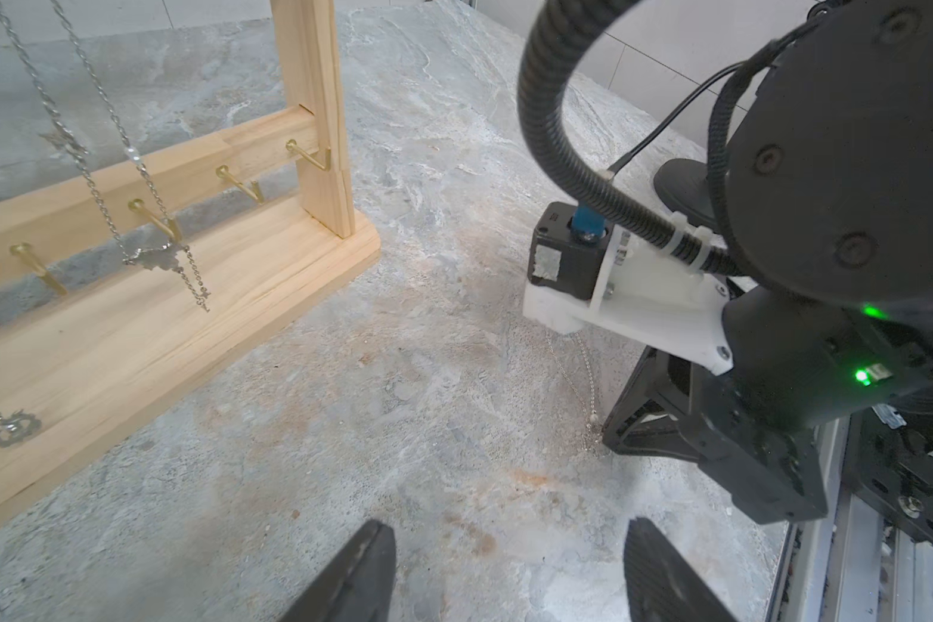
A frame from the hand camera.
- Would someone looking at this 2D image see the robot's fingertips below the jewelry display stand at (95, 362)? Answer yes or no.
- yes
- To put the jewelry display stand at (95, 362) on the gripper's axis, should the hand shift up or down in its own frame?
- down
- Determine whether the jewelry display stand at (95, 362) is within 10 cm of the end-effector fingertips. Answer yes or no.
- no
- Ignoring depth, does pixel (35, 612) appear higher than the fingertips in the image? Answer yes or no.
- no
